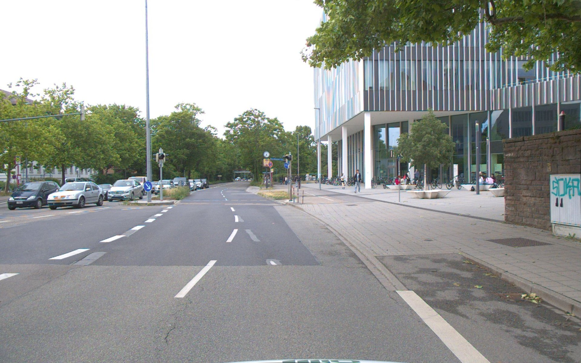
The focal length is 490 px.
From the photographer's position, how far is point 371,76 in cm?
5400

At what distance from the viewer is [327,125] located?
78691mm

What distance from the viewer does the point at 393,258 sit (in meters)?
9.15

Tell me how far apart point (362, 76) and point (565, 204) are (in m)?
44.0

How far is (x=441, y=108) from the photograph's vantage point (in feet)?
178

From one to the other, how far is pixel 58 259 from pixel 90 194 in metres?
19.8

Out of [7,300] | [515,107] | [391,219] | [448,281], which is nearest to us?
[7,300]

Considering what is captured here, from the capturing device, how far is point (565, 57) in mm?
17002

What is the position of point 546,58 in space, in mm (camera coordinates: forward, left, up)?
(18622, -9583, 4350)

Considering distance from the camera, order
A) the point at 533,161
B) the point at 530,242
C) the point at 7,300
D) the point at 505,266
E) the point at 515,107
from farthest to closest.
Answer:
the point at 515,107, the point at 533,161, the point at 530,242, the point at 505,266, the point at 7,300

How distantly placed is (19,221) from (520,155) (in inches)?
674

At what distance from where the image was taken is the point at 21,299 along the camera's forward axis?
609 centimetres

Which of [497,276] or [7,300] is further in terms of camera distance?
[497,276]

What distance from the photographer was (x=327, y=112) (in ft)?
257

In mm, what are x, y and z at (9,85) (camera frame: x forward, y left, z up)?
(46394, 27134, 8406)

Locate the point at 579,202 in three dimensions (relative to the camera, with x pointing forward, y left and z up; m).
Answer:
(10.55, -6.13, -0.49)

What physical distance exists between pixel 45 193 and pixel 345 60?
25.0 metres

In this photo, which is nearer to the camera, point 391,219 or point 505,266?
point 505,266

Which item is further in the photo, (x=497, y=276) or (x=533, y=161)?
(x=533, y=161)

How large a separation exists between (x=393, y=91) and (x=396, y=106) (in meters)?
1.56

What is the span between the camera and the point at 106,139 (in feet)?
203

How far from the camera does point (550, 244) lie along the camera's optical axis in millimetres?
9795

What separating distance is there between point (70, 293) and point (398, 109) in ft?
165
